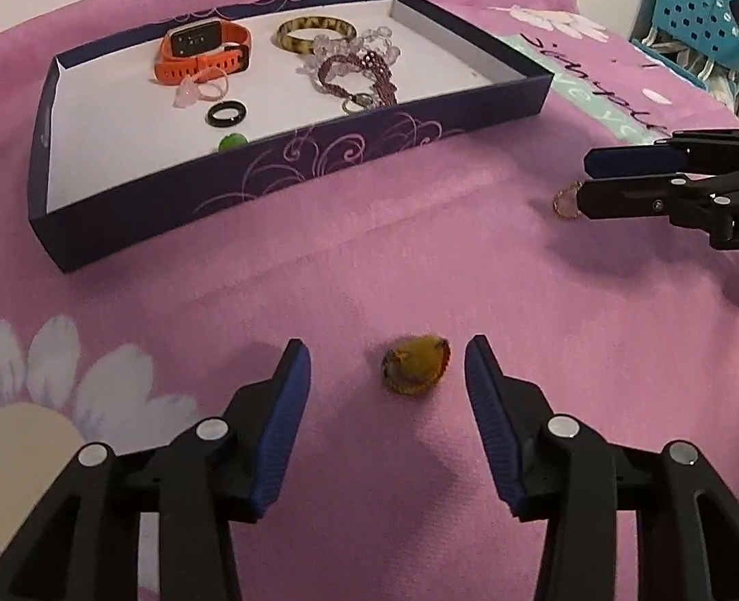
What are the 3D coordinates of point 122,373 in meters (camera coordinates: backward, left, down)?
(-0.127, 0.086, 0.028)

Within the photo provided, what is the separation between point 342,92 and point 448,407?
19.0cm

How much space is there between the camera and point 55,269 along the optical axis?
14.4cm

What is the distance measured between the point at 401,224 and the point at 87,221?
0.13 m

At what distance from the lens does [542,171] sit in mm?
212

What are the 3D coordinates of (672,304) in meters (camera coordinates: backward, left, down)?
(-0.167, -0.147, 0.007)

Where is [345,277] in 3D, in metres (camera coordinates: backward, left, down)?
(-0.161, 0.009, -0.009)

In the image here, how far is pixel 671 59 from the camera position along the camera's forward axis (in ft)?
2.04

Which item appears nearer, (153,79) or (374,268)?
(374,268)

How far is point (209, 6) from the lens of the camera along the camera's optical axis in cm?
29.2

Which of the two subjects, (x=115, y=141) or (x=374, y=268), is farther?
(x=115, y=141)

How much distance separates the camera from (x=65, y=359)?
0.12 meters

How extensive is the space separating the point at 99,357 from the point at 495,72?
29.7 centimetres

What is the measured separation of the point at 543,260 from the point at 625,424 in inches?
3.16

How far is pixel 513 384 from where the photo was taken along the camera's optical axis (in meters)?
0.10

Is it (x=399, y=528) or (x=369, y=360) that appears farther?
(x=369, y=360)

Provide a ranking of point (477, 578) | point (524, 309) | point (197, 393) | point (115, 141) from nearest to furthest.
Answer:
1. point (477, 578)
2. point (197, 393)
3. point (524, 309)
4. point (115, 141)

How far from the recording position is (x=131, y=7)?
25.4 centimetres

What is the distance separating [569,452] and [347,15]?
358mm

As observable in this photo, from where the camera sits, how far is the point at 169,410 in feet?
0.41

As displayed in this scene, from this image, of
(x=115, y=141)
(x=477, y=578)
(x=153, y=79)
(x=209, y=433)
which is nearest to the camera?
(x=209, y=433)

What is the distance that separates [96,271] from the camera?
14.8 cm

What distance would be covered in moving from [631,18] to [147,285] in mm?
1009
